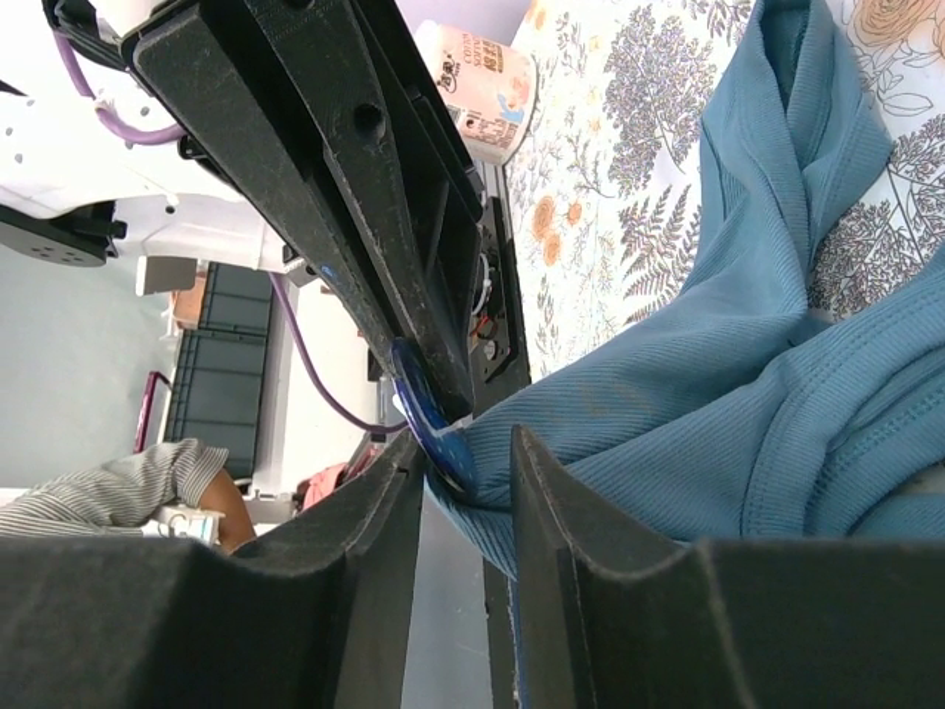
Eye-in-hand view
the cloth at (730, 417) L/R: right
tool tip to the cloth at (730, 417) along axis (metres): 0.025
